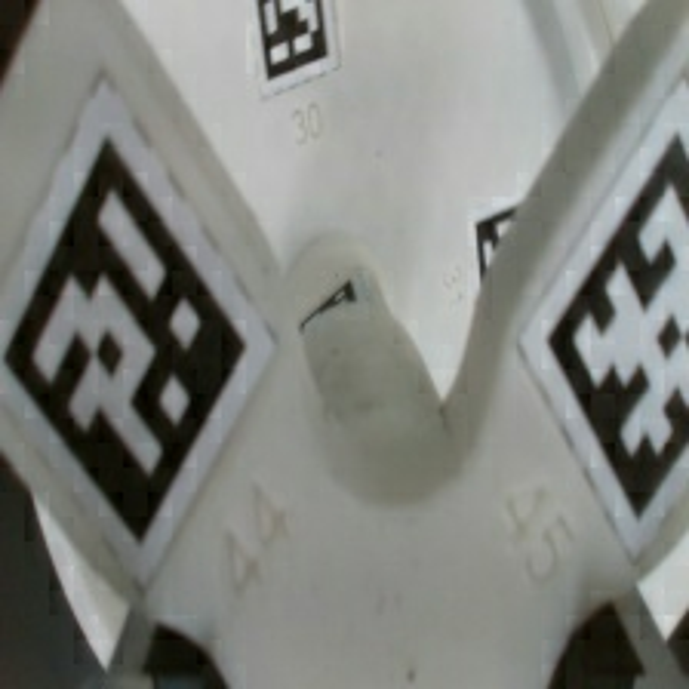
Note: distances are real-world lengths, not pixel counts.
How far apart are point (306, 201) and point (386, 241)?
29 millimetres

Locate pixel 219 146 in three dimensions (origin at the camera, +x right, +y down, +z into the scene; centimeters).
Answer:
(-4.2, -3.5, 15.8)

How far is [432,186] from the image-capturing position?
16.8 cm

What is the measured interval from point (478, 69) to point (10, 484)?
184 mm

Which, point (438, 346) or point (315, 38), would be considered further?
point (438, 346)

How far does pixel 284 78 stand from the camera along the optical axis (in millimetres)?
157

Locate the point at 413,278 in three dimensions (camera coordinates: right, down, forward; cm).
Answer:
(2.3, -1.2, 17.3)

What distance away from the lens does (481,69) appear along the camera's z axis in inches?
6.42

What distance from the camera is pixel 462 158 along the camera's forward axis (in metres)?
0.167

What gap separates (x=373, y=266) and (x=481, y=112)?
47mm

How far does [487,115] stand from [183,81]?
10.0cm

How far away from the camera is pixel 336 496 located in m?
0.058

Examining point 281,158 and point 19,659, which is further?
point 19,659

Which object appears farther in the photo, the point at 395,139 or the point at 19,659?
the point at 19,659

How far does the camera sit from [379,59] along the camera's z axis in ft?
0.522

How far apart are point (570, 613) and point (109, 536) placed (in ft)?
0.187

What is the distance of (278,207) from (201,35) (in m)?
0.038

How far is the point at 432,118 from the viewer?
164 mm

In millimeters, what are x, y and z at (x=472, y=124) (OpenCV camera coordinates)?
(42, -41, 166)

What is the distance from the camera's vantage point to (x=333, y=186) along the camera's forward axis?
16.5 centimetres

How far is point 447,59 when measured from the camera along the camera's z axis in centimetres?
16.1
